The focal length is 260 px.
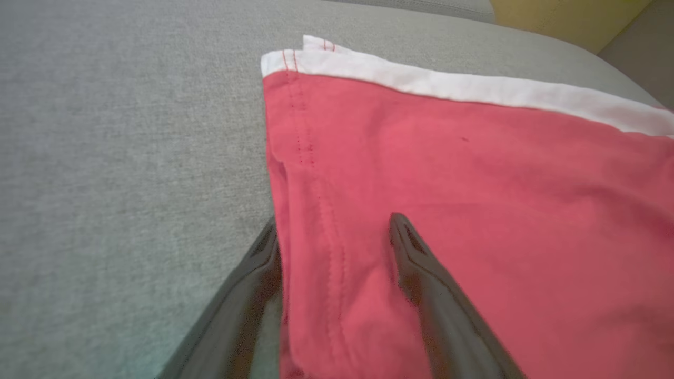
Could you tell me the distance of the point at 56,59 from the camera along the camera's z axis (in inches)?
4.47

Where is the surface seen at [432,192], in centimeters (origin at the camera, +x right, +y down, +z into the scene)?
(4.3, -0.4, 11.7)

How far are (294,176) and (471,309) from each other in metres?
0.074

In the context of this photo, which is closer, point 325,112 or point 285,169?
point 285,169

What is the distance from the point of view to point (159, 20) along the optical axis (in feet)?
0.493

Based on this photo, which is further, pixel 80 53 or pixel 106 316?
pixel 80 53

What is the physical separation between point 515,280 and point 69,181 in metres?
0.170

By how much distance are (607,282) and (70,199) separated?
212 mm

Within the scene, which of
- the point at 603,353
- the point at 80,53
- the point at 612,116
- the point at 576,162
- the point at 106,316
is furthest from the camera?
the point at 612,116

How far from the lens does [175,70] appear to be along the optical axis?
12.6 centimetres

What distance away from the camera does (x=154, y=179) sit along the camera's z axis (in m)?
0.094

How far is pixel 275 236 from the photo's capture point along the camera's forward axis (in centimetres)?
8.9

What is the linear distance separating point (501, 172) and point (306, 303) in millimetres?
115

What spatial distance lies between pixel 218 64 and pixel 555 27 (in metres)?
0.710

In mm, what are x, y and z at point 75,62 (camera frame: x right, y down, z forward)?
(-125, -66, 115)

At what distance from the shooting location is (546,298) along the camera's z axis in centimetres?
9.8

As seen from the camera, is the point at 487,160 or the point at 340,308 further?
the point at 487,160

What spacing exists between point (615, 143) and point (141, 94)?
0.267 meters

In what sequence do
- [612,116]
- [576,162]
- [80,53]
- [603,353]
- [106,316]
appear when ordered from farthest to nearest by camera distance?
[612,116] → [576,162] → [80,53] → [603,353] → [106,316]

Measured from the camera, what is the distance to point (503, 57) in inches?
9.31

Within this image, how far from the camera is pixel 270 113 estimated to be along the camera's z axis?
122 mm

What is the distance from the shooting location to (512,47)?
25.7cm

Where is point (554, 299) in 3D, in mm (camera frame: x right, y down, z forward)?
(86, 39, 99)
